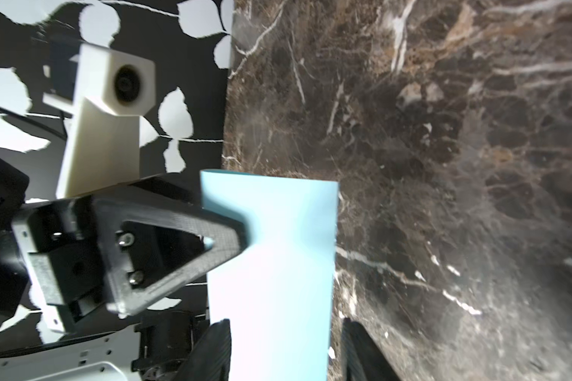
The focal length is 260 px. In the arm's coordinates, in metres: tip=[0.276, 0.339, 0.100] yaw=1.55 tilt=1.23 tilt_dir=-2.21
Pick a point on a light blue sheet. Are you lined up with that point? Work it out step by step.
Light blue sheet: pixel (271, 288)
Going straight down, the gripper lands at: (440, 302)
Offset right in the picture ≈ -0.030 m
Offset up in the picture ≈ 0.006 m
Picture right, in the arm's axes = (cos(yaw), sin(yaw)) = (cos(1.55), sin(1.55)) = (0.021, 1.000)
Picture up, in the arm's axes = (-sin(yaw), cos(yaw)) = (-1.000, 0.021)
Move = offset right × picture right + offset up × picture up = -0.030 × (0.021, 1.000) + 0.006 × (-1.000, 0.021) = (-0.007, -0.030) m
Goal = tip + move = (0.276, 0.339) + (-0.007, -0.030) = (0.269, 0.309) m
Length of the move = √((-0.007)² + (-0.030)²) = 0.031 m
Lined up (within 0.02 m)? 0.031 ≥ 0.02, so no
